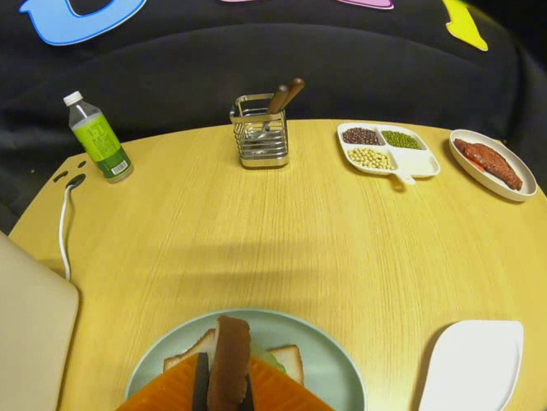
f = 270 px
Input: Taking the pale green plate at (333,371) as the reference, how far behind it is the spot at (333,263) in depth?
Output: ~3.8 inches
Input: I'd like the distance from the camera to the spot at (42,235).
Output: ~14.3 inches
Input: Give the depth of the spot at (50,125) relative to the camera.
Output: ~21.0 inches
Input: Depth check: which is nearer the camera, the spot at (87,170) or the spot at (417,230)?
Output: The spot at (417,230)
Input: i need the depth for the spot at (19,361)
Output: ~4.5 inches
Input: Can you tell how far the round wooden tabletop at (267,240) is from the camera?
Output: ~12.2 inches
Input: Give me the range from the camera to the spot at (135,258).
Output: ~11.9 inches
